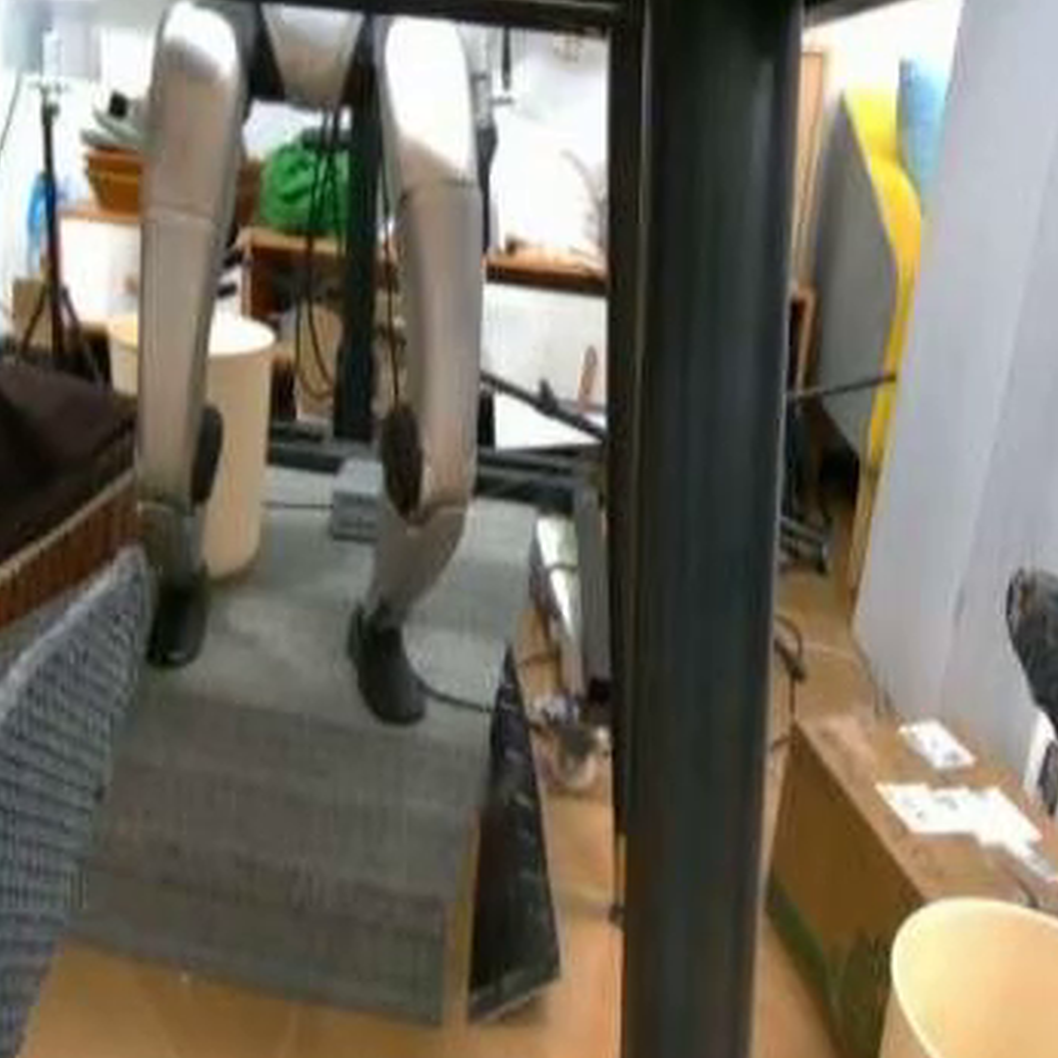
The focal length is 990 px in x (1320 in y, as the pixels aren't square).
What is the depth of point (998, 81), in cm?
138.7
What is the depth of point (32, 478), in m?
1.36
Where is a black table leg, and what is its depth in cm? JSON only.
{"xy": [720, 38], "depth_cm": 27.3}
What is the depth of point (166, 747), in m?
1.12
